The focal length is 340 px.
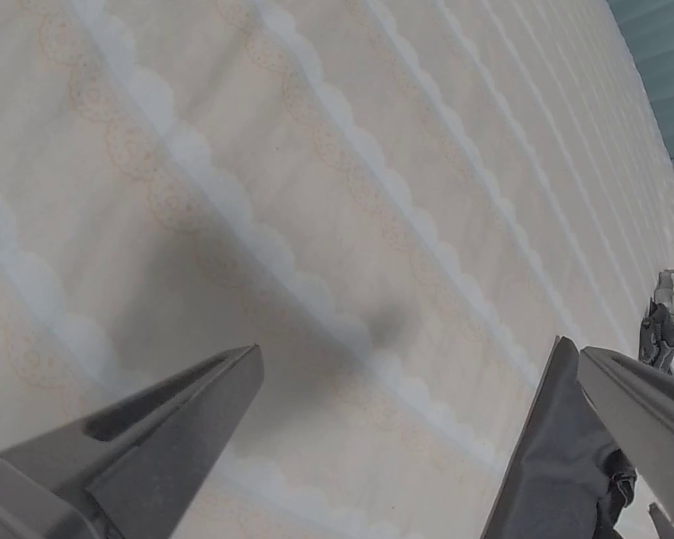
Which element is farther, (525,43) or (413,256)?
(525,43)

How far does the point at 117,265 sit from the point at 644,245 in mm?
757

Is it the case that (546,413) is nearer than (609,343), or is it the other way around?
(546,413)

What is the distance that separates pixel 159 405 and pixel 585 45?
2.320ft

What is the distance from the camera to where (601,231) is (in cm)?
35.7

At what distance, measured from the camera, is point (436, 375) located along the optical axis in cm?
20.2

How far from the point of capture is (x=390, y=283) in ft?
0.61

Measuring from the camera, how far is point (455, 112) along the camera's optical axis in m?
0.21

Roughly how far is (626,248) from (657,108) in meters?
1.29

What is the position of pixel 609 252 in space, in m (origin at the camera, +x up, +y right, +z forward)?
(0.006, 0.359, 0.372)

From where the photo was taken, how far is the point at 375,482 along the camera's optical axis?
6.99 inches

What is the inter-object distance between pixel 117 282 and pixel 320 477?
0.402 ft

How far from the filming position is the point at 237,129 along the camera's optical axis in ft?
0.47

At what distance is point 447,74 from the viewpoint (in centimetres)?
21.2

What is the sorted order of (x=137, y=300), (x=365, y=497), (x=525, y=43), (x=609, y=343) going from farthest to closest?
(x=609, y=343)
(x=525, y=43)
(x=365, y=497)
(x=137, y=300)

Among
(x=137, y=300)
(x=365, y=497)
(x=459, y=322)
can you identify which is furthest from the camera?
(x=459, y=322)

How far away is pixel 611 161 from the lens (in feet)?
1.36

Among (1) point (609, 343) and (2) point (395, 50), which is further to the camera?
(1) point (609, 343)

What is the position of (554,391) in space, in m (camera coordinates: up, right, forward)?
(-0.113, 0.177, 0.258)

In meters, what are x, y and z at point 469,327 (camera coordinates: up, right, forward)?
(-0.040, 0.084, 0.217)

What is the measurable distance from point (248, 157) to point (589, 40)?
687 mm

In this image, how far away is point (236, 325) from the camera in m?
0.15

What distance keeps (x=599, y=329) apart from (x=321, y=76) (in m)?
0.41
